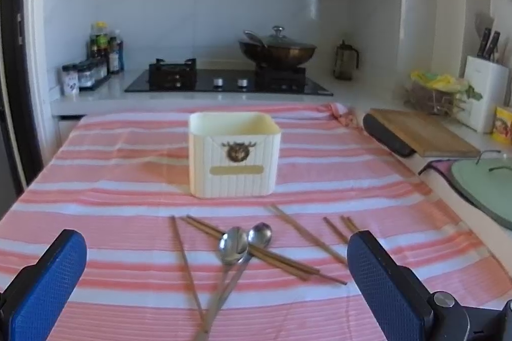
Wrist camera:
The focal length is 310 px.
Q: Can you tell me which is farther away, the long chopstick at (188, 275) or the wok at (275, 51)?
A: the wok
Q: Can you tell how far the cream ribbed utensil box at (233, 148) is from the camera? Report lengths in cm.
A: 52.1 centimetres
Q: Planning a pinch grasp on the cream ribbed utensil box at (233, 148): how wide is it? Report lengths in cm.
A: 15.5 centimetres
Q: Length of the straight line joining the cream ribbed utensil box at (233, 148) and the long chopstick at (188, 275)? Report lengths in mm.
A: 225 millimetres
